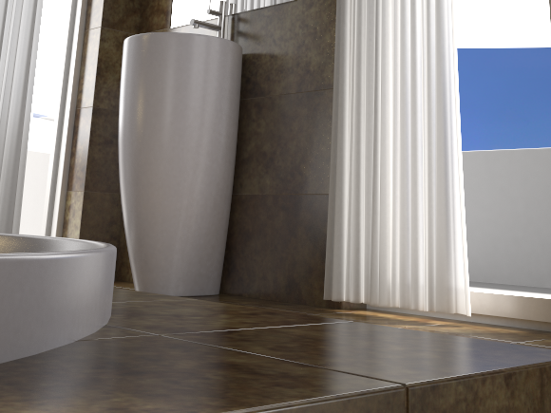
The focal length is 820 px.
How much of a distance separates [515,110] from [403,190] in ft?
48.0

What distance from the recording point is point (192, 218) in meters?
2.97

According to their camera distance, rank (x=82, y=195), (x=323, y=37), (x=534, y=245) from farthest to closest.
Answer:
(x=534, y=245), (x=82, y=195), (x=323, y=37)

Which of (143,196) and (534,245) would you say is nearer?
(143,196)

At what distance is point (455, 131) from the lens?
250 cm

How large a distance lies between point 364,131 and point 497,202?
2821 mm

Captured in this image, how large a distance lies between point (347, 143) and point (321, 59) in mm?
343

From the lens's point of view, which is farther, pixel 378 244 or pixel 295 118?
pixel 295 118

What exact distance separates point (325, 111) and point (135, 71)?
700 mm

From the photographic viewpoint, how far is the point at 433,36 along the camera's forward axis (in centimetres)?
254

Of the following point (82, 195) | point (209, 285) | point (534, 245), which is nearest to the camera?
point (209, 285)

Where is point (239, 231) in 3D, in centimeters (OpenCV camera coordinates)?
(-13, 8, 317)

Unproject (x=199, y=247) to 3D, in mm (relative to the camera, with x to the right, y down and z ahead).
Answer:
(-267, 133, 3012)

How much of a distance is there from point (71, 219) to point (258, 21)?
120 cm

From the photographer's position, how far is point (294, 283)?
296 centimetres

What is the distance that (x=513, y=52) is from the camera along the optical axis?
16.4 metres

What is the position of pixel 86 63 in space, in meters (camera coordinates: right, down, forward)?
(-0.85, -0.63, 3.65)

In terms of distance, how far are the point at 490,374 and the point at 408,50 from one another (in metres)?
1.90

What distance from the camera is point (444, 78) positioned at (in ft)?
8.14

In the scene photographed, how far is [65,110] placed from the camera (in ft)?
12.2

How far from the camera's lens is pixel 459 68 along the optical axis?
16661mm

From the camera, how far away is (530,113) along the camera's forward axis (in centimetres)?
1637

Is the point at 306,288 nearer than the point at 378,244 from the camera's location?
No
